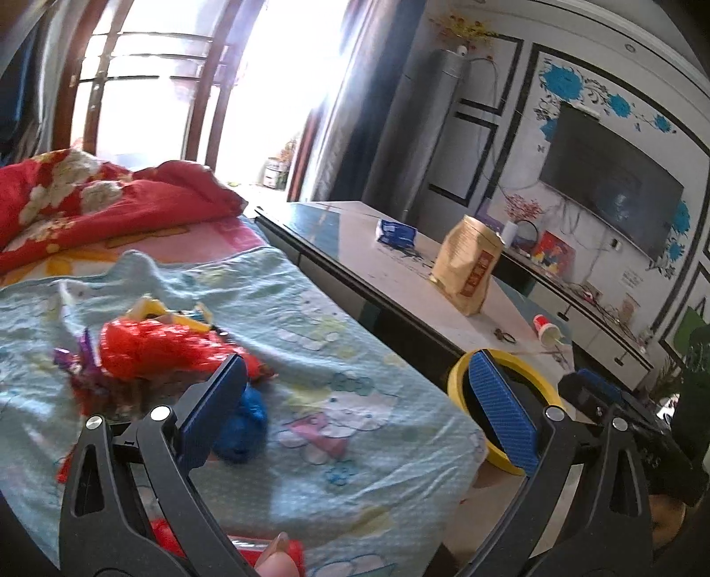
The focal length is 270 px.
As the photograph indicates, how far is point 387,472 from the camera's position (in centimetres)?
18.9

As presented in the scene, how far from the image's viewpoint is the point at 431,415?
25.6 centimetres

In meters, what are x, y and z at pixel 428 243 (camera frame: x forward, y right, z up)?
(1.245, 0.343, 0.187)

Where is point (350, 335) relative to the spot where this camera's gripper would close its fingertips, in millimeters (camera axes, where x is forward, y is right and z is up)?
(199, -6, -29)

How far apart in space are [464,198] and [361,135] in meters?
1.072

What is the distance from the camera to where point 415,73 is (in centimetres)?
173.8

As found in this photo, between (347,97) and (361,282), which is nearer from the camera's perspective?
(361,282)

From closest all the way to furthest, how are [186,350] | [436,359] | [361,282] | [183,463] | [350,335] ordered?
[183,463], [186,350], [350,335], [436,359], [361,282]

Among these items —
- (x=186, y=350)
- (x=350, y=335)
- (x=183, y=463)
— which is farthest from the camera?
(x=350, y=335)

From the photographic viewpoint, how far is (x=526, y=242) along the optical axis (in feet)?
6.174

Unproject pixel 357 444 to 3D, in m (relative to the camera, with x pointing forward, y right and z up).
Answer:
(0.205, 0.002, -0.138)

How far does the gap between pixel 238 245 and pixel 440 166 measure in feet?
7.483

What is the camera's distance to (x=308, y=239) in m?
0.895

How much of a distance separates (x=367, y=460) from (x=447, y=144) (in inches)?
99.96

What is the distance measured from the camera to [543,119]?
1.541 metres

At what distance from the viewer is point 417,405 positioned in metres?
0.265

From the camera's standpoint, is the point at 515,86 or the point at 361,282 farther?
the point at 515,86

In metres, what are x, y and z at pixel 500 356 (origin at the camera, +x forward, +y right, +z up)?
(0.483, 0.294, -0.147)

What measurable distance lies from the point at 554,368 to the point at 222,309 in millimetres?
876

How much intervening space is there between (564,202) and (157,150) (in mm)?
2824

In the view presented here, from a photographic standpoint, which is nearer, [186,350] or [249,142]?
[186,350]

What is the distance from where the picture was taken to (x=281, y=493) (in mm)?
151

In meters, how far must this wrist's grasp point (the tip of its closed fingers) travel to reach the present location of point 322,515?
0.133

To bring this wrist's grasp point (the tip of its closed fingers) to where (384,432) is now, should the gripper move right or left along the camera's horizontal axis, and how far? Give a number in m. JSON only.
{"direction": "right", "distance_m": 0.027}

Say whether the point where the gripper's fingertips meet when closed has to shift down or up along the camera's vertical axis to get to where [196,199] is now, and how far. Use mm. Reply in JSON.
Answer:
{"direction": "up", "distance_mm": 198}

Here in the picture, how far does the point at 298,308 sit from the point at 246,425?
200 mm

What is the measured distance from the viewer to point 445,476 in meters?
0.194
